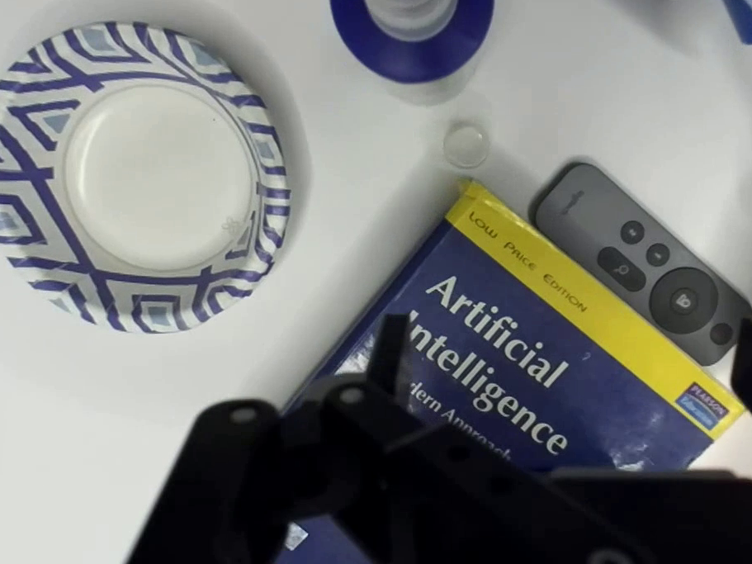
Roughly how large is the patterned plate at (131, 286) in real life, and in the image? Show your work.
Real size ≈ 14.9 cm
Edges: (50, 36), (214, 316)
Apparent size = √((214 - 50)² + (316 - 36)²) = 324 px
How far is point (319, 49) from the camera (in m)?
0.315
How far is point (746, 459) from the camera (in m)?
0.368
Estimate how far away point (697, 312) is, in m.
0.340
